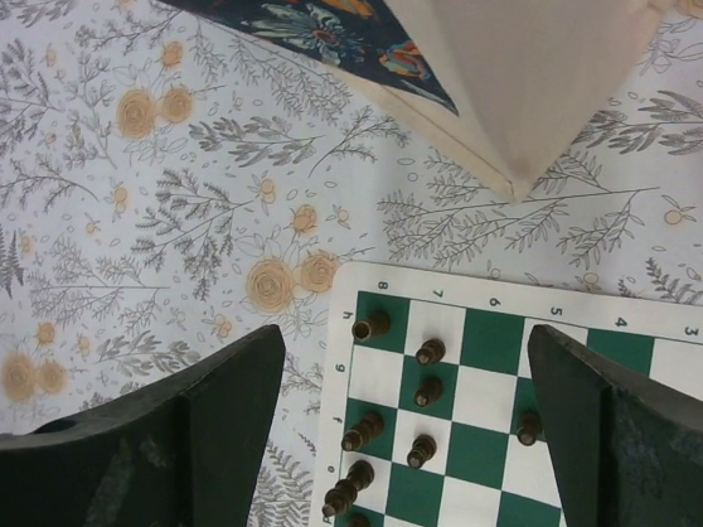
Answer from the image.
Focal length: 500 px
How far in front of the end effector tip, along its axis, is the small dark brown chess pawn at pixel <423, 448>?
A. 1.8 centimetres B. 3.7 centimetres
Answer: B
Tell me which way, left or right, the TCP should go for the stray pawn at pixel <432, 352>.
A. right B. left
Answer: A
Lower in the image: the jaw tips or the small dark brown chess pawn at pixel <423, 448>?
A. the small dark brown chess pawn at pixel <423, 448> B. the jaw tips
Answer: A
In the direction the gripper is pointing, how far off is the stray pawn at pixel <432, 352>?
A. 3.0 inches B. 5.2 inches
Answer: A
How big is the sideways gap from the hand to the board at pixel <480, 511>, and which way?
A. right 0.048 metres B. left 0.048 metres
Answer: A
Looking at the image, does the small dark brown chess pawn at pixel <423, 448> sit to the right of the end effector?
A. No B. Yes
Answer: B
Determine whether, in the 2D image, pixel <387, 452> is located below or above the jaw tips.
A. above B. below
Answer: B
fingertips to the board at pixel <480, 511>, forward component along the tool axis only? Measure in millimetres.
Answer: 6 millimetres.
